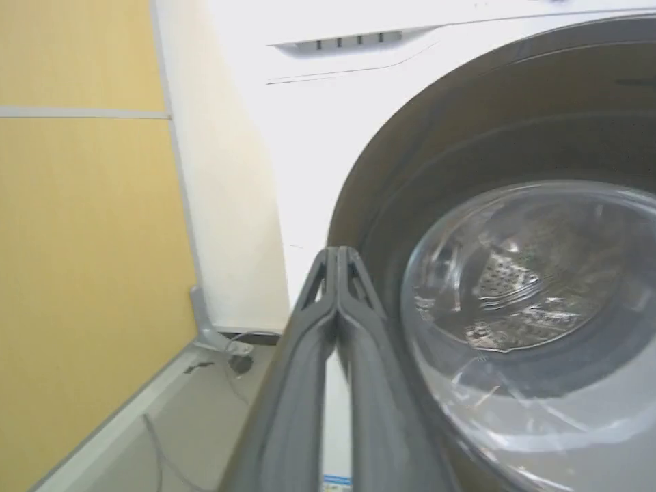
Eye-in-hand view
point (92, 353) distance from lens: 78.2 cm
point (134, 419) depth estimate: 90.2 cm
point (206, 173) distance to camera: 102.7 cm
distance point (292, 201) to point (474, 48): 25.8 cm
